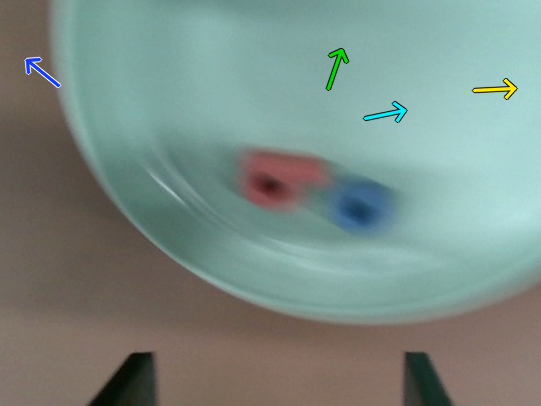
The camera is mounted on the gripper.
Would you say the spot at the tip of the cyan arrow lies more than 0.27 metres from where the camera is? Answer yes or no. no
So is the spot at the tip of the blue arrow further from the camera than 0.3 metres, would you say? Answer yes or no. no
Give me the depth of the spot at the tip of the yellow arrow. about 0.167 metres
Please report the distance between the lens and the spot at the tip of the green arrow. about 0.166 metres
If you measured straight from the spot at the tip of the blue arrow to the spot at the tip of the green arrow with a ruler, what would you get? about 0.113 metres
